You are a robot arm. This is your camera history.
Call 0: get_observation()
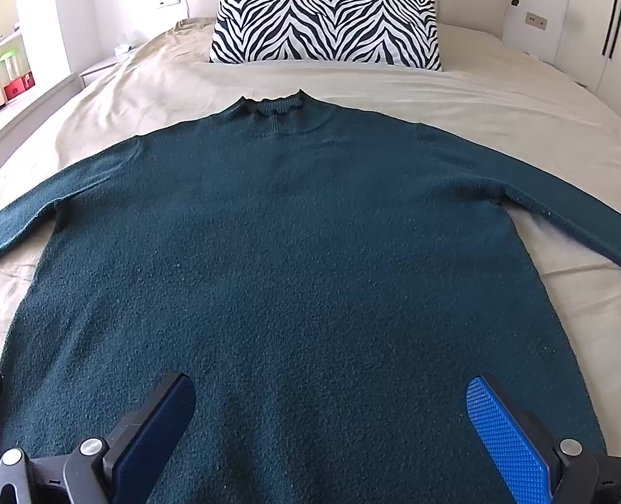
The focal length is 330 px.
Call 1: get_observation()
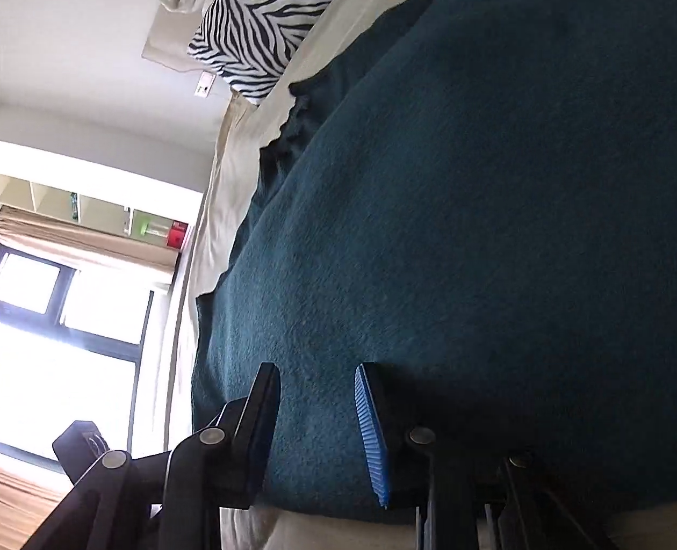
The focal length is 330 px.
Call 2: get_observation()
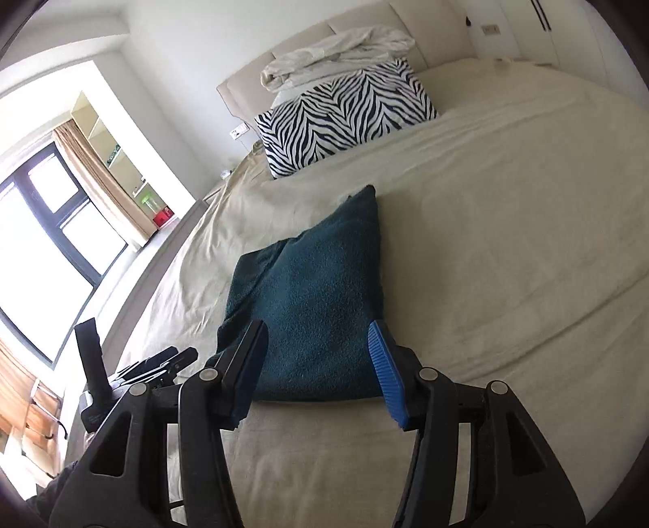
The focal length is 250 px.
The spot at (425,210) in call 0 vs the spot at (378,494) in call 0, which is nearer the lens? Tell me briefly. Looks like the spot at (378,494) in call 0.
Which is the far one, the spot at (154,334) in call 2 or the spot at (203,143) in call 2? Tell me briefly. My answer is the spot at (203,143) in call 2.
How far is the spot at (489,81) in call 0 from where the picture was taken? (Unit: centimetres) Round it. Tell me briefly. Close to 64 cm.
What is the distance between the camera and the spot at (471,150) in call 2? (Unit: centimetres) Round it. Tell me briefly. Approximately 38 cm.
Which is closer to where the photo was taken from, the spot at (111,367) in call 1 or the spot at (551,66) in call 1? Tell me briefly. That would be the spot at (551,66) in call 1.
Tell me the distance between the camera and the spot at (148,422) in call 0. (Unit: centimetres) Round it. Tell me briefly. Somewhere near 8 cm.
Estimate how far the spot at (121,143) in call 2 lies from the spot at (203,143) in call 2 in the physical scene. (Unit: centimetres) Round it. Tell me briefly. It comes to 76 cm.
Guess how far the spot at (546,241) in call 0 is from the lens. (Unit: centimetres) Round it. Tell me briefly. The spot at (546,241) in call 0 sits about 27 cm away.
